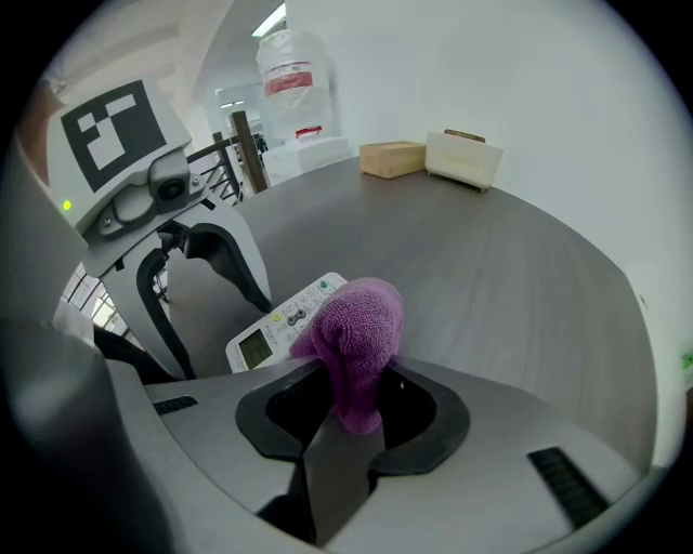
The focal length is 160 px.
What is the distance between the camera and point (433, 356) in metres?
0.126

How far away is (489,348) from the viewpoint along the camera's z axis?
121mm

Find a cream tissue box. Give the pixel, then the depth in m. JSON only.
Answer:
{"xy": [462, 157], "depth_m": 0.327}

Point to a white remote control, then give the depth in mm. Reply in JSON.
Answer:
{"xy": [280, 321], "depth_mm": 137}

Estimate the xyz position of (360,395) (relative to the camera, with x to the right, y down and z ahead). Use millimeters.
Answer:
(4, 71, 82)

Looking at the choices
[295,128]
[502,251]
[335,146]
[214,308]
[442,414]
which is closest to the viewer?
[442,414]

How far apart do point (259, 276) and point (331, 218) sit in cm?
19.3

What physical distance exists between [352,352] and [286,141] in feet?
2.598

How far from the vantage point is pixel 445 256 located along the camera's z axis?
0.204 meters

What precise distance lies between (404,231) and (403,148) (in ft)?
1.002

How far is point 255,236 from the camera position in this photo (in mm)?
272

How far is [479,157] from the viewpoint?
29.8cm

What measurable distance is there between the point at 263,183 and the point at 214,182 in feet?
3.983

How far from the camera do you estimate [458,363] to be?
4.68 inches

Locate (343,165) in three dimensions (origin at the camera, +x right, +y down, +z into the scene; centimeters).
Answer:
(-3.4, -42.1, 56.1)

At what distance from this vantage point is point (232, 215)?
11.4 cm

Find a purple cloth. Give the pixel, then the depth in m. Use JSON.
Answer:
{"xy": [356, 348], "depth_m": 0.077}

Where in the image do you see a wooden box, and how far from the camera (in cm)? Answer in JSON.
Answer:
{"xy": [392, 157], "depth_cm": 37.0}

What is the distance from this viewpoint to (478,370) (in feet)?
0.365

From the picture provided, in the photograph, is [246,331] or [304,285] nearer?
[246,331]

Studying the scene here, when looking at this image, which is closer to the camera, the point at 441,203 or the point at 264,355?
the point at 264,355
